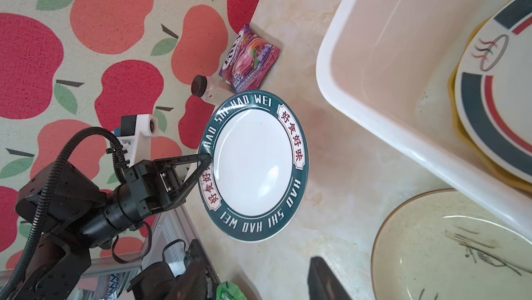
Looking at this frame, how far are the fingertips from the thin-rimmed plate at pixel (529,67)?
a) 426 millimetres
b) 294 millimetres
b
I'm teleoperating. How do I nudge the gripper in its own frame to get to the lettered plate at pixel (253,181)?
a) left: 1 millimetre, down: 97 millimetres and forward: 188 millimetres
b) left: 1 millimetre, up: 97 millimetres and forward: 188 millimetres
a
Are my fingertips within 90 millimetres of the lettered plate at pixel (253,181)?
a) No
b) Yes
a
